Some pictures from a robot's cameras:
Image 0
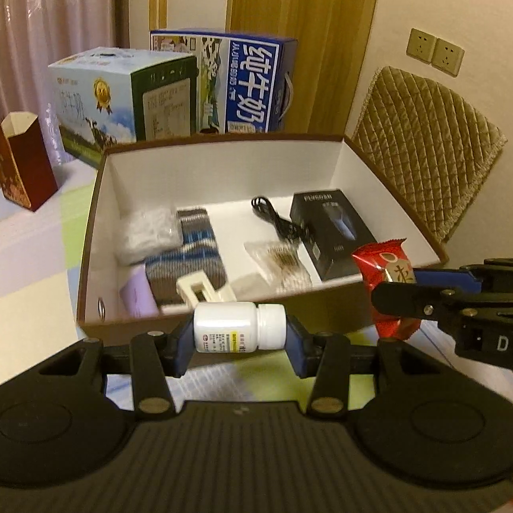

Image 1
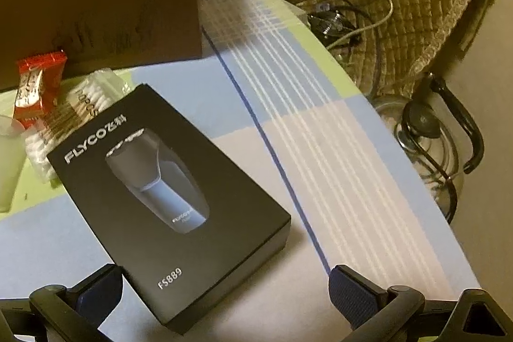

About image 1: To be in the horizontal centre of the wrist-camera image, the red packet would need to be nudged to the right.
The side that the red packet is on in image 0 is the right.
